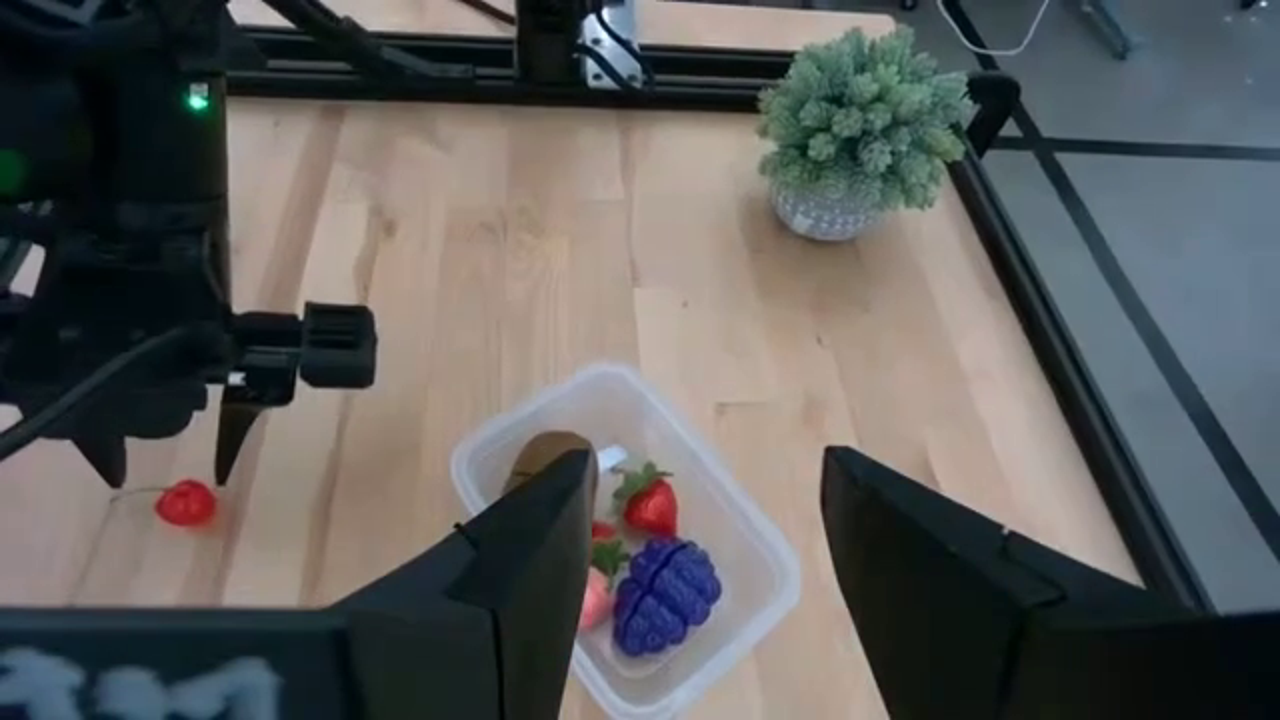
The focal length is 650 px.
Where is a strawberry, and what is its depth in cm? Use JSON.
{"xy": [647, 507], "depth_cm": 36.2}
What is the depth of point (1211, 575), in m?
1.320
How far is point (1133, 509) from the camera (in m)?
0.405
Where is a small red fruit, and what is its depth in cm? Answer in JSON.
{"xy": [189, 501], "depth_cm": 34.9}
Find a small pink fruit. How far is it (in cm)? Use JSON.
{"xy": [603, 603], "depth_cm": 33.9}
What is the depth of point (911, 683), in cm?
7.7
